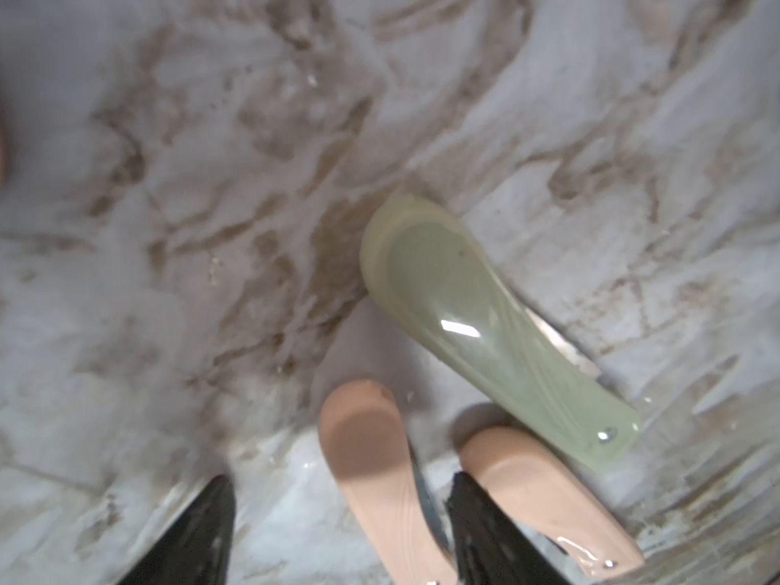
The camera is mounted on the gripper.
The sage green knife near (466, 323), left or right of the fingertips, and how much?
Just about 2.7 centimeters to the right.

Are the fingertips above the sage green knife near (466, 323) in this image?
No.

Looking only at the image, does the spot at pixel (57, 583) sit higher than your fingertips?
No.

